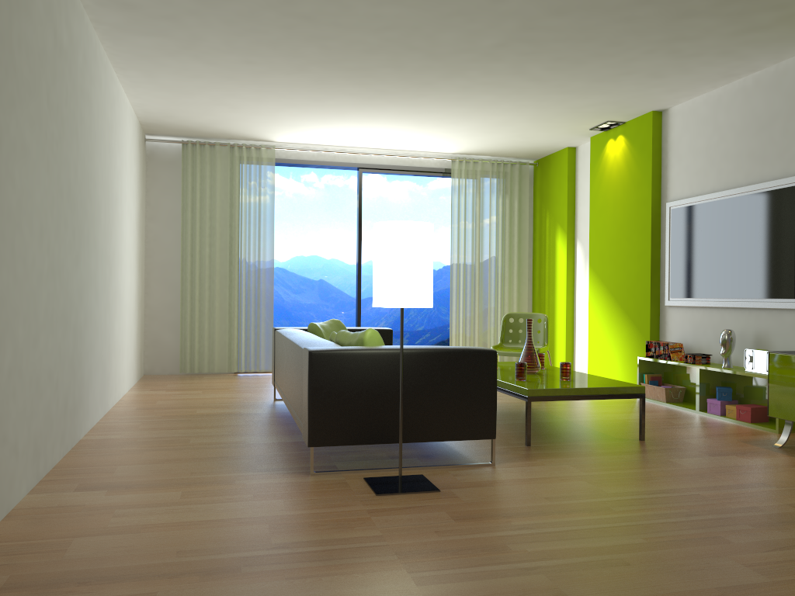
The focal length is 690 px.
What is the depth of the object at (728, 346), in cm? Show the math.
Edges: (727, 328), (727, 368)
Real size ≈ 30.5 cm
Size in pixels = 368 - 328 = 40 px
Distance from the camera = focal length × real size / size in pixels = 690 × 30.5 / 40 = 526.1 cm
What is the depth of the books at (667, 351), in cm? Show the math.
Edges: (645, 348), (684, 352)
Real size ≈ 34.6 cm
Size in pixels = √((684 - 645)² + (352 - 348)²) = 39 px
Distance from the camera = focal length × real size / size in pixels = 690 × 34.6 / 39 = 612.2 cm
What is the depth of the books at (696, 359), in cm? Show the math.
Edges: (684, 358), (710, 359)
Real size ≈ 21.7 cm
Size in pixels = √((710 - 684)² + (359 - 358)²) = 26 px
Distance from the camera = focal length × real size / size in pixels = 690 × 21.7 / 26 = 575.9 cm
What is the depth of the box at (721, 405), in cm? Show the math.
Edges: (706, 400), (738, 404)
Real size ≈ 24.5 cm
Size in pixels = √((738 - 706)² + (404 - 400)²) = 32 px
Distance from the camera = focal length × real size / size in pixels = 690 × 24.5 / 32 = 528.3 cm
